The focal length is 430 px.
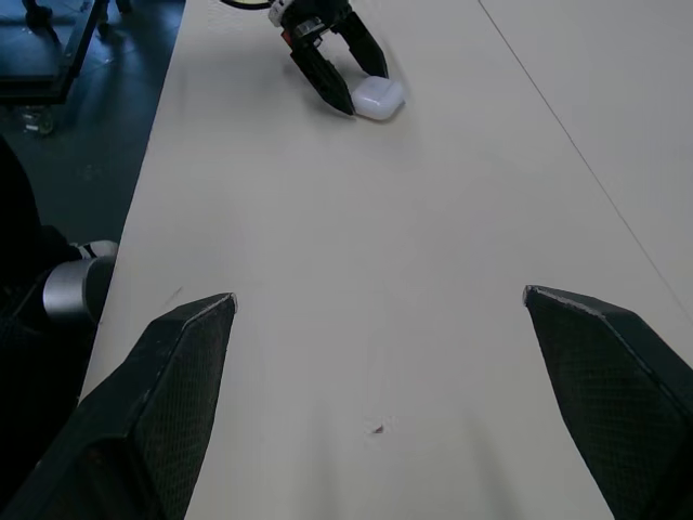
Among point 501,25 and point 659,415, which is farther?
point 501,25

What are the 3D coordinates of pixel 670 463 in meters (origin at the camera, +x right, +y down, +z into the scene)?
(0.045, 0.028, 0.059)

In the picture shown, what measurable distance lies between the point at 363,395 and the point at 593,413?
17.7cm

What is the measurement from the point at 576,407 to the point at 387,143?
12.53 inches

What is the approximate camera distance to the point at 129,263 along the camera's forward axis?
29.3 cm

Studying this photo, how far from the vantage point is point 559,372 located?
0.088 m

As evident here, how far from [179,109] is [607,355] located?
1.343ft

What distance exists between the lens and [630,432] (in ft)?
0.217

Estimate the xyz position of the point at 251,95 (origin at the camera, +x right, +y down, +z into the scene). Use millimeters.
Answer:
(-93, -159, 405)

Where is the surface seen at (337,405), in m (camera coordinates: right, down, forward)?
(-0.006, 0.081, 0.239)

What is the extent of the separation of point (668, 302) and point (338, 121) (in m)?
0.294

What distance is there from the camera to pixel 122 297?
277 mm

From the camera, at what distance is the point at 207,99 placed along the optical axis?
15.76 inches

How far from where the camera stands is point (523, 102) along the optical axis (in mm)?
413

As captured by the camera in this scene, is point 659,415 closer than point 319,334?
Yes

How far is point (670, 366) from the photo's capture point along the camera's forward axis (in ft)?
0.209

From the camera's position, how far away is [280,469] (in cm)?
21.7

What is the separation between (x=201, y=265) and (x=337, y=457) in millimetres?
155

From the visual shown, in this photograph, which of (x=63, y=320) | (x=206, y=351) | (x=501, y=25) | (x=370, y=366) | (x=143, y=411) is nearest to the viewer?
(x=143, y=411)

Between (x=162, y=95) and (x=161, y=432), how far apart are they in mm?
416

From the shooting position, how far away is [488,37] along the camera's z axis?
47.9cm

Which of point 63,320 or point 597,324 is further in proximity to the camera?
point 63,320

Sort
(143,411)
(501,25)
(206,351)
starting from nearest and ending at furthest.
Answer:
(143,411), (206,351), (501,25)
